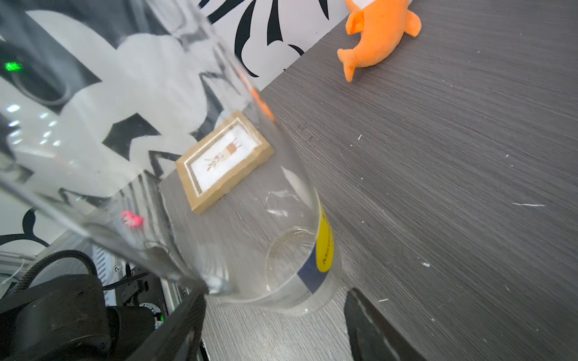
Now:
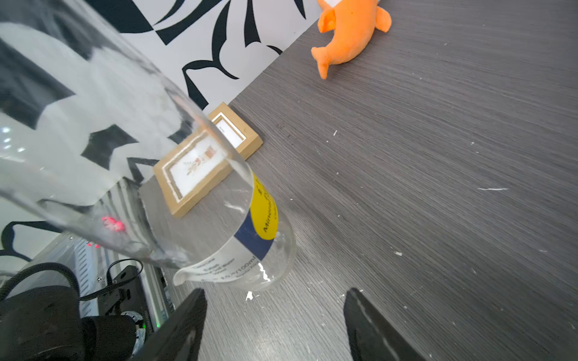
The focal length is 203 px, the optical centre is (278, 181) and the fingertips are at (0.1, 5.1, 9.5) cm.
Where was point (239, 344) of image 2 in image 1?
[258, 344]
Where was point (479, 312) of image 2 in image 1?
[512, 330]
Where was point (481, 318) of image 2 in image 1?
[514, 337]
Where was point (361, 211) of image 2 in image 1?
[387, 218]
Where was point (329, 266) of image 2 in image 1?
[353, 273]
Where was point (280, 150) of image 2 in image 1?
[301, 151]
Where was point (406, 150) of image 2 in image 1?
[435, 159]
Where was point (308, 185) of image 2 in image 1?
[331, 188]
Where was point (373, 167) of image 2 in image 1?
[400, 174]
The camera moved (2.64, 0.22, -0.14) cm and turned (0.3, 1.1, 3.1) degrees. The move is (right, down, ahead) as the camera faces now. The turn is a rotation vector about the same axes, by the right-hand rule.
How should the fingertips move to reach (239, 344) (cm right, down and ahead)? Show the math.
Same point in image 1: (258, 344)
Lens distortion: small
With the camera's turn undone = (258, 344) rotated by (-0.3, -1.1, -3.1) degrees = (263, 347)
Shift in x = 263 - 239 = 24 px
Pixels from centre = 263 - 278 = -15 px
Depth = (focal length * move right - pixels from centre * move ahead) / shift = (203 * 2.64 - (-15) * (-0.14)) / 24 = (535.92 - 2.1) / 24 = 533.82 / 24 = 22.2 cm
Right of the camera ~ -4.2 cm
Down from the camera ~ 16.7 cm
Offset = (right, down, depth) - fingertips = (-4.2, 16.7, 22.2) - (0.1, 5.1, 9.5) = (-4.3, 11.6, 12.7) cm
If I closed now, would that point be between the fingertips? no
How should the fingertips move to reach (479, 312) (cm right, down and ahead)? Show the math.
Same point in image 1: (512, 330)
Lens distortion: small
With the camera's turn undone = (512, 330) rotated by (-0.3, -1.1, -3.1) degrees = (511, 316)
Shift in x = 511 - 479 = 32 px
Pixels from centre = 511 - 278 = 233 px
Depth = (focal length * move right - pixels from centre * move ahead) / shift = (203 * 2.64 - 233 * (-0.14)) / 32 = (535.92 - (-32.62)) / 32 = 568.54 / 32 = 17.8 cm
Right of the camera ~ 17.7 cm
Down from the camera ~ 10.7 cm
Offset = (right, down, depth) - fingertips = (17.7, 10.7, 17.8) - (0.1, 5.1, 9.5) = (17.6, 5.6, 8.3) cm
If I closed now, would that point be between the fingertips? no
